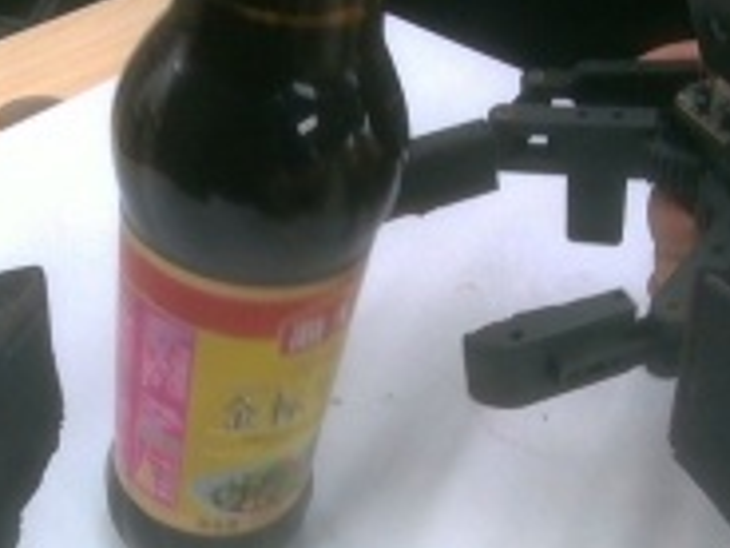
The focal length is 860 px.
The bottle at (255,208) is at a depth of 16.9cm.
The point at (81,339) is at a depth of 33.3cm.
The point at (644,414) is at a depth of 36.9cm.
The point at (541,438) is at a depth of 34.7cm.
